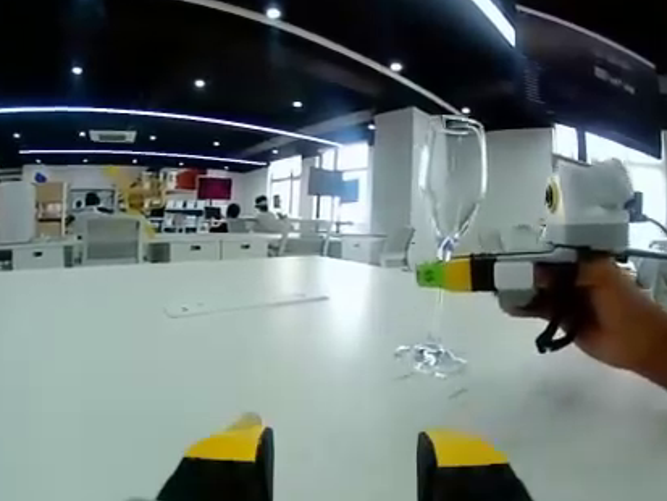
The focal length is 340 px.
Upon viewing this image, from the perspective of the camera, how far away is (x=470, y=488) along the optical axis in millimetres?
67

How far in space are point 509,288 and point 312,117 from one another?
4.98 metres

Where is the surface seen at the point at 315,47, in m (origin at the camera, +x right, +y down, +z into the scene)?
(-0.183, -2.078, 3.058)

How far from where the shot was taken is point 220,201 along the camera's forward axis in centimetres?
500.2

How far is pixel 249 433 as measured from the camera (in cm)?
9.5

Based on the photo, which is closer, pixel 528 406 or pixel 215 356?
pixel 528 406

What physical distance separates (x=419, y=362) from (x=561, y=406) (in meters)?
0.16

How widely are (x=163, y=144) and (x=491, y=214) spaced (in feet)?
17.15

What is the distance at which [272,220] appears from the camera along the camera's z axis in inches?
138.30

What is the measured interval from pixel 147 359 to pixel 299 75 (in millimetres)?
3956

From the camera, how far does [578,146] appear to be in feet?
2.64

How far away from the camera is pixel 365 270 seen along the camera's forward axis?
103.7 cm

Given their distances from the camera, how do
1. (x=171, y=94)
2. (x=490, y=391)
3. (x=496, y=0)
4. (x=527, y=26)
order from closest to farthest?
(x=490, y=391) < (x=527, y=26) < (x=496, y=0) < (x=171, y=94)

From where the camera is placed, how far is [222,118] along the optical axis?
183.37 inches

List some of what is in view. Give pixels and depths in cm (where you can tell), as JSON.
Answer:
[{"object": "white table", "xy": [7, 387]}, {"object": "clear stemmed glass", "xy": [448, 193]}, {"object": "thin flat white strip", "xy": [220, 303], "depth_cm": 56.8}]

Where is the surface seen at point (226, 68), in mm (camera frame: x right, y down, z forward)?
(-1211, -2083, 3374)

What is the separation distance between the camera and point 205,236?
7.476 ft

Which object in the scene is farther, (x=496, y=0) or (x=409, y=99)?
(x=409, y=99)
